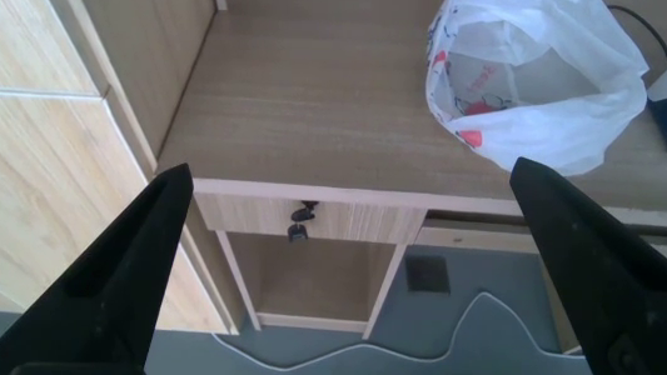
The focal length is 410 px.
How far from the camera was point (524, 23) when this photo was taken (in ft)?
1.981

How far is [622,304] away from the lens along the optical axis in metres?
0.085

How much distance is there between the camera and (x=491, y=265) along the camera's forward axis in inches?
46.82

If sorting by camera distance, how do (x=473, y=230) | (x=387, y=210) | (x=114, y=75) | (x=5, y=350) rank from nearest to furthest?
(x=5, y=350) → (x=114, y=75) → (x=387, y=210) → (x=473, y=230)

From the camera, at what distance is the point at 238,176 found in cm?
45.7

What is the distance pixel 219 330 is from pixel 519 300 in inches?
30.97

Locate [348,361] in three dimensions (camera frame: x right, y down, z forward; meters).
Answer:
(0.035, 0.434, 1.019)

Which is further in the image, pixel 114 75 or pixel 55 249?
pixel 55 249

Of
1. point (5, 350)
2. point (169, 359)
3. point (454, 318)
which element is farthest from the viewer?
point (454, 318)

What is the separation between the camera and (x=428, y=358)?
1.037 meters

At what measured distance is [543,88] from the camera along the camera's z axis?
0.568 meters

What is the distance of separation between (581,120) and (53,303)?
0.458 metres

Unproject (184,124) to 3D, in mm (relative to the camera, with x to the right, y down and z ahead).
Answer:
(-183, -76, 498)

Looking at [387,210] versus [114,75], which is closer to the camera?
[114,75]

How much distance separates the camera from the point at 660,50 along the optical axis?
651 millimetres

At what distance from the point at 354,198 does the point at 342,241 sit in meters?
0.594

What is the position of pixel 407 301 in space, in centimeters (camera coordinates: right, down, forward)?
(19.5, 31.0, 111.9)

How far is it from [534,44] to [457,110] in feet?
0.643

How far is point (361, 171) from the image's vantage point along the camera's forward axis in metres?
0.473

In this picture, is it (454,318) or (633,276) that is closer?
(633,276)

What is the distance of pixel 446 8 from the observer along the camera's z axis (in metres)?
0.533

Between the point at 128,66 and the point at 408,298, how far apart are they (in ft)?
3.063

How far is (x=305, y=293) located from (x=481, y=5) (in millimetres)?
693
